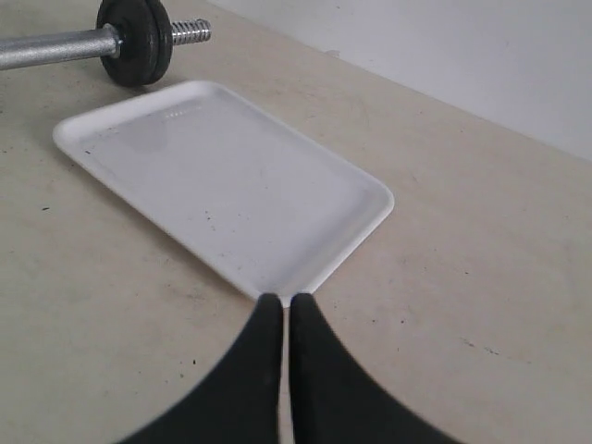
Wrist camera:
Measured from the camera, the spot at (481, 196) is 47.1 cm away.
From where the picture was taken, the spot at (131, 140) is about 40.4 cm away.
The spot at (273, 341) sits 9.0 cm from the camera.
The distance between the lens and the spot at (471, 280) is 37.1 cm.
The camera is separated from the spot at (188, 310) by 28.9 cm.
